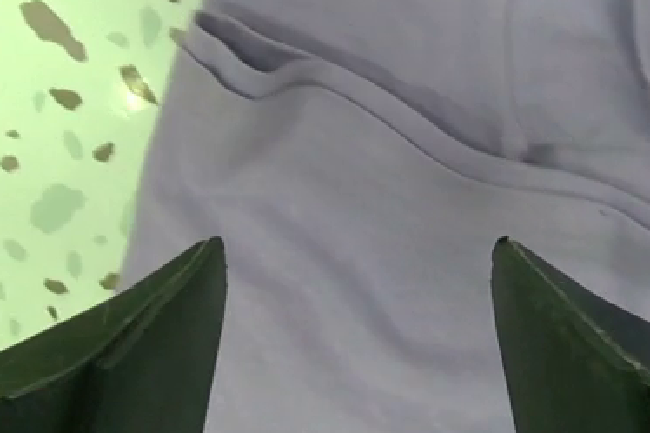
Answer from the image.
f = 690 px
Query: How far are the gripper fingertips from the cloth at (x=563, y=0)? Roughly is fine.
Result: 117mm from the fingertips.
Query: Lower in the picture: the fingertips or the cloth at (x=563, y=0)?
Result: The fingertips are lower in the picture.
